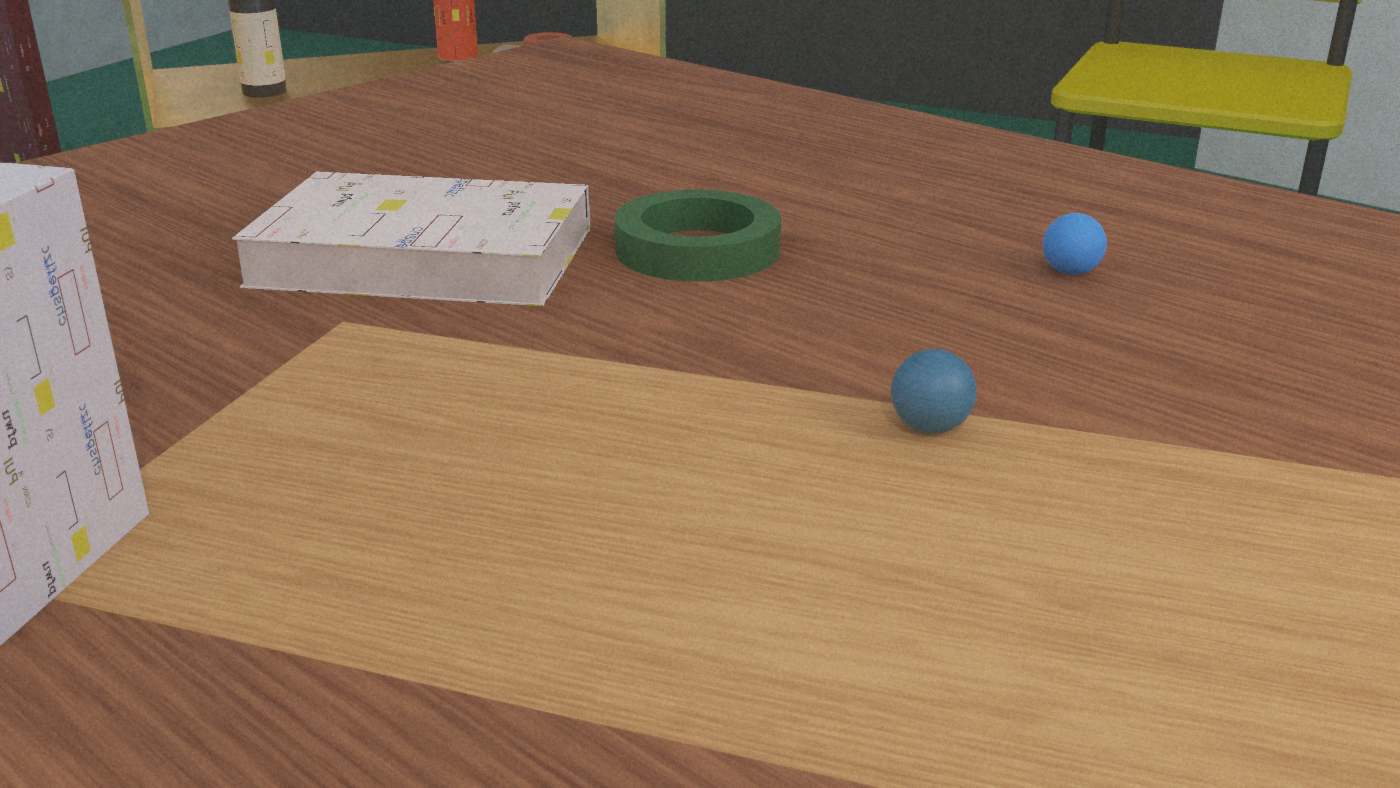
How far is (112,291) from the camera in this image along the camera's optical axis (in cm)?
85.0

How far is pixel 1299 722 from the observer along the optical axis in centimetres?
49.5

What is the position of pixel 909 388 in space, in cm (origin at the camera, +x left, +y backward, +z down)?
(-10.3, -66.7, -0.3)

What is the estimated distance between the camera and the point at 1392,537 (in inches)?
23.77

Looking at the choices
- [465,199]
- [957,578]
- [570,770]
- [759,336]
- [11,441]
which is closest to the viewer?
[570,770]

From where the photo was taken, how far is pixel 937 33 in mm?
3700

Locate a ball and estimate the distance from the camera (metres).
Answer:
(1074, 244), 0.853 metres

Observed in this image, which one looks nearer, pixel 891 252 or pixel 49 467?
pixel 49 467

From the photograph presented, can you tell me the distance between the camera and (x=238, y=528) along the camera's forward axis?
608 mm

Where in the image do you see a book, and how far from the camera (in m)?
[417,238], 0.841 m

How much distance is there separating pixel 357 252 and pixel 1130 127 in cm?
312.8

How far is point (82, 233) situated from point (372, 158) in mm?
558

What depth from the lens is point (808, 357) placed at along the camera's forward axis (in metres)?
0.767

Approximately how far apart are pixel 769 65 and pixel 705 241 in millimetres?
3211

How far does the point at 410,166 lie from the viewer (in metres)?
1.077

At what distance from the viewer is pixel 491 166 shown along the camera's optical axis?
1.078 m

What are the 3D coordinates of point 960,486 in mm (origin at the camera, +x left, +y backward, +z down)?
(-124, -642, 44)

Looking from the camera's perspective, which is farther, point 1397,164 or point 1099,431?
point 1397,164

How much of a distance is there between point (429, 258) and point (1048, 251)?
1.283 feet
